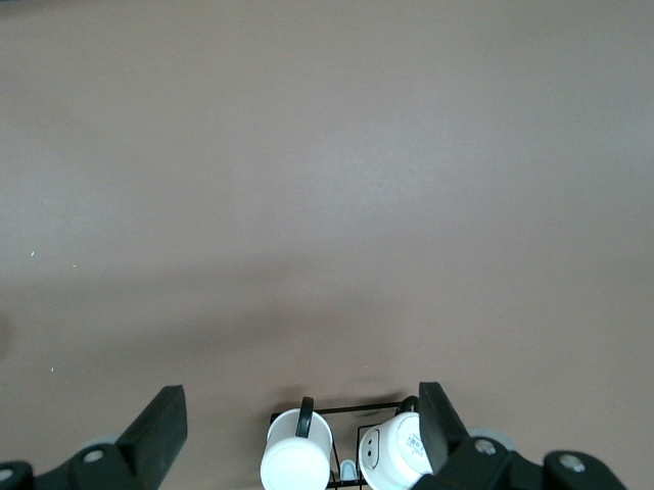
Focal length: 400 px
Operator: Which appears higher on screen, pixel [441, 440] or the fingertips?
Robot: the fingertips
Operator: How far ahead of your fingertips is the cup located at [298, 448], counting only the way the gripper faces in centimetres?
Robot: 28.7 cm
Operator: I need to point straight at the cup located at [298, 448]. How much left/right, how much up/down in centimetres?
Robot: 2.3 cm to the left / 21.9 cm down
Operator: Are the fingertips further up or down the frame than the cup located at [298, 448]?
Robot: up
